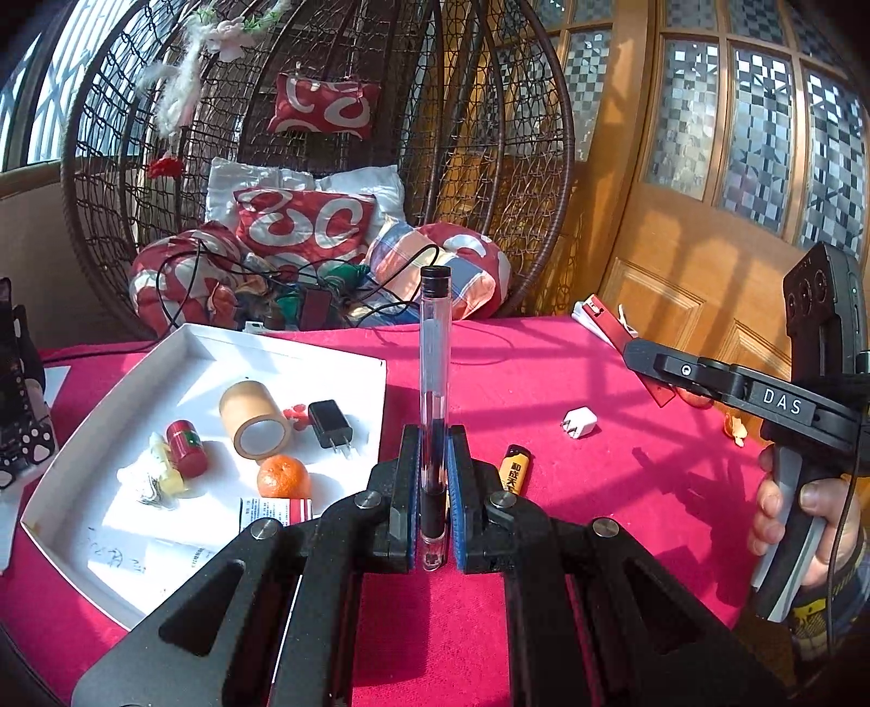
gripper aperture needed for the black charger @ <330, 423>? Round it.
3 centimetres
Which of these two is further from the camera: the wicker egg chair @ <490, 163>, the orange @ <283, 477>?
The wicker egg chair
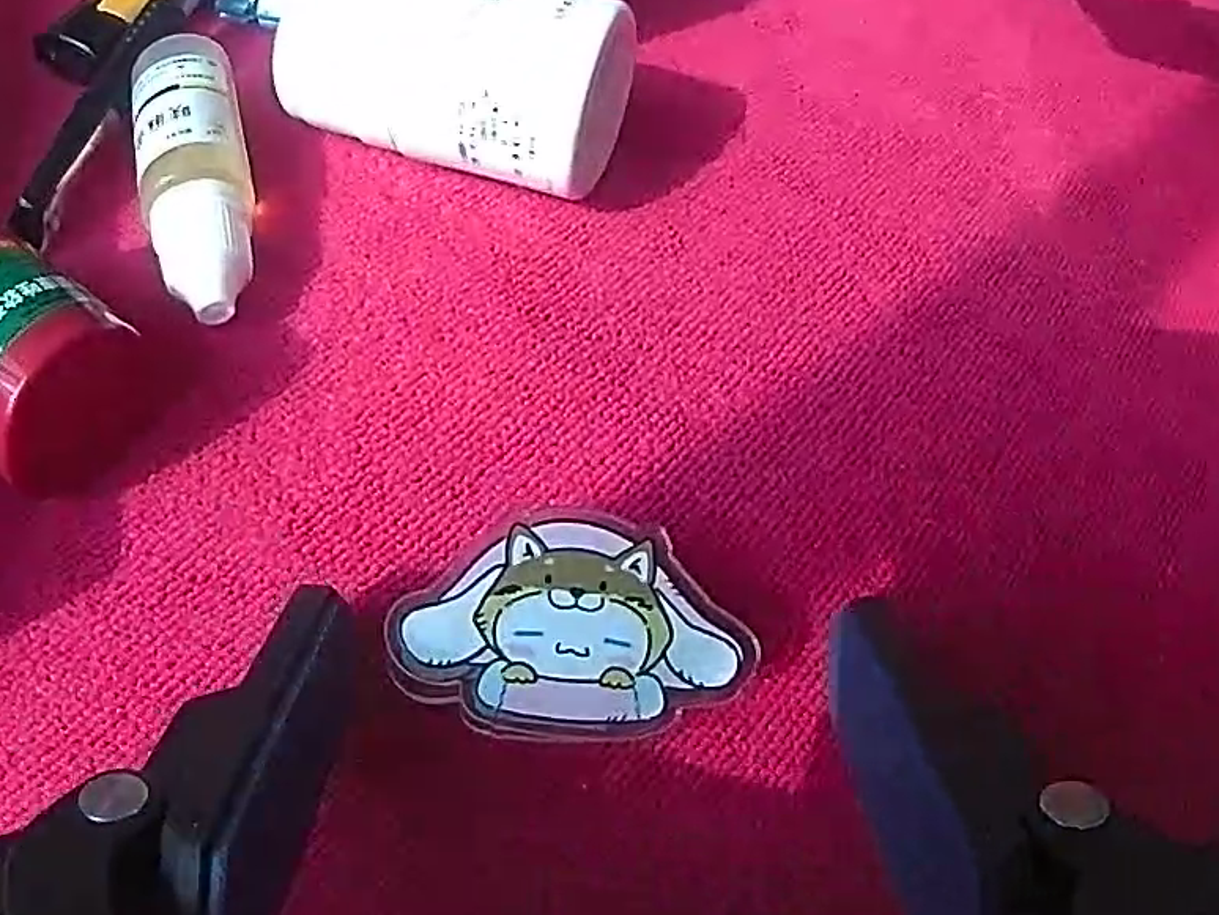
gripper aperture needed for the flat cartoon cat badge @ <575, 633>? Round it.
3 centimetres
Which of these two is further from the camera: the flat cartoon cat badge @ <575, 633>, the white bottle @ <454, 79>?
The white bottle
